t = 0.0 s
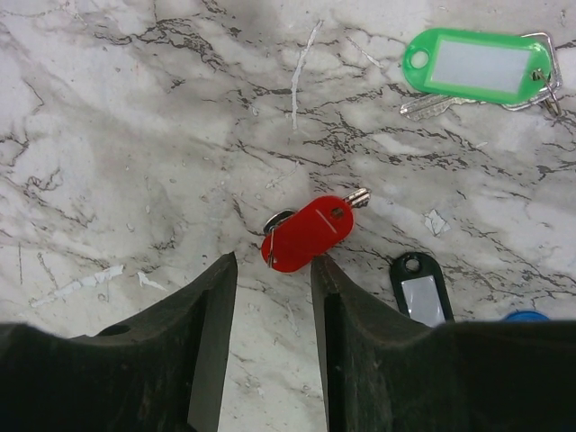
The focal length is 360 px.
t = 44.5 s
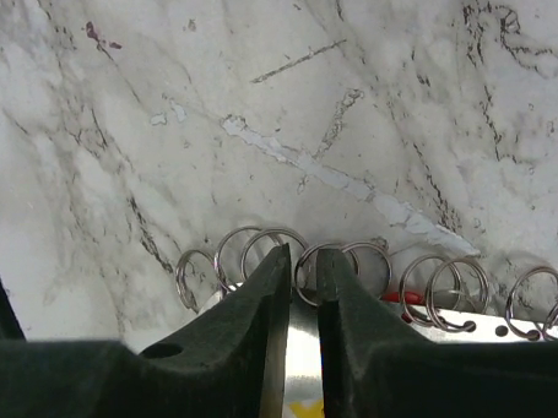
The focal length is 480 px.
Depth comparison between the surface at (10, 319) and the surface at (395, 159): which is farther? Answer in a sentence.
I'd go with the surface at (10, 319).
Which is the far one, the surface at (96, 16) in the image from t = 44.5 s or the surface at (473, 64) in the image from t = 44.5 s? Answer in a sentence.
My answer is the surface at (96, 16) in the image from t = 44.5 s.
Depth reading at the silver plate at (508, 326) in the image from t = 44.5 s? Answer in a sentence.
Its depth is about 15.4 cm.
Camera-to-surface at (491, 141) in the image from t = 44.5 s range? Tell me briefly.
Close to 14.2 cm.
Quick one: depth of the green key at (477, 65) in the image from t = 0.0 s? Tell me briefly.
Around 12.5 cm.
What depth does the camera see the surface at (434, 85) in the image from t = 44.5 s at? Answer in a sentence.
The surface at (434, 85) in the image from t = 44.5 s sits about 14.3 cm away.
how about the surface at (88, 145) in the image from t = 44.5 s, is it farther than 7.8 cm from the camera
yes
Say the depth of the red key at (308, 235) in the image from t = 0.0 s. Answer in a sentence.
The red key at (308, 235) in the image from t = 0.0 s sits about 16.1 cm away.
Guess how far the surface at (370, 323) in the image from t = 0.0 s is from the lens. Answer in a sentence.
I'd estimate 7.7 cm.
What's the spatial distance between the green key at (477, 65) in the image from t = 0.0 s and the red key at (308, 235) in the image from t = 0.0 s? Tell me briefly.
roughly 9.3 cm
